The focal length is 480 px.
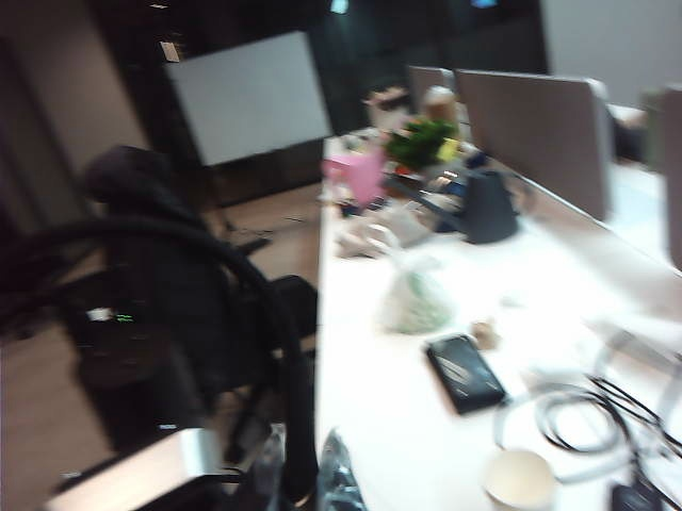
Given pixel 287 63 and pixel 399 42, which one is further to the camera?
pixel 399 42

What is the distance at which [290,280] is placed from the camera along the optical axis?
6.156 ft

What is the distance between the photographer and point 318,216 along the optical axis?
4452 mm

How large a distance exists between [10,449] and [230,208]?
3275 mm

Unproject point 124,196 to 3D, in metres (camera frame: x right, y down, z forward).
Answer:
(-0.704, -0.182, 1.536)

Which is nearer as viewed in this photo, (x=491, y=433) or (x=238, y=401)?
(x=491, y=433)

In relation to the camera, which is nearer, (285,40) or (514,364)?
(514,364)

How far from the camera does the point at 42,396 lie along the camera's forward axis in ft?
9.088

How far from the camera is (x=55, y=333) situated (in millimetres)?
3587

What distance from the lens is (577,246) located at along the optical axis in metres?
1.113

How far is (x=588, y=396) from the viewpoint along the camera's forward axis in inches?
27.20

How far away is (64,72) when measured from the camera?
4.464m

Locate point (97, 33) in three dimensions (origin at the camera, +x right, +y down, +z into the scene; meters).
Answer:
(-2.227, -1.968, 4.338)

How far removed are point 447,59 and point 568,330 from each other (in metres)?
4.032

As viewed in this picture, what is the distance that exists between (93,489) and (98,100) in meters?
5.147

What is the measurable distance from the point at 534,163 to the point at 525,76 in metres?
0.256

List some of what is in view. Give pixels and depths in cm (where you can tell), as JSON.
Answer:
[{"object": "black cable", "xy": [246, 266]}, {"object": "chair", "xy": [161, 276], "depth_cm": 154.0}, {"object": "paper cup", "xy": [520, 479], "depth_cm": 49.9}]

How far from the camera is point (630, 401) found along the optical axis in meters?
0.662
